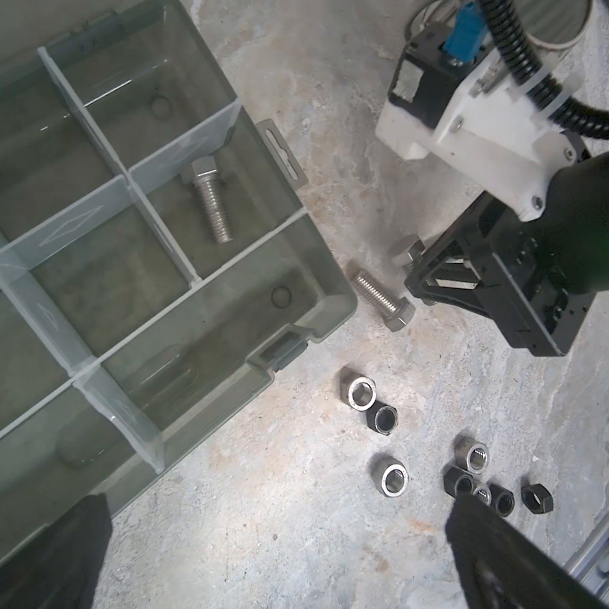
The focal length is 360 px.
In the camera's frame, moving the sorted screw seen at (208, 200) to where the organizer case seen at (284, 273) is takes 1.9 inches to the right, 1.7 inches down and 1.0 inches forward.
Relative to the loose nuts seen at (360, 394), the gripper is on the left.
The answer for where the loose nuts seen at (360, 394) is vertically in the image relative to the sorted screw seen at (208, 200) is down.
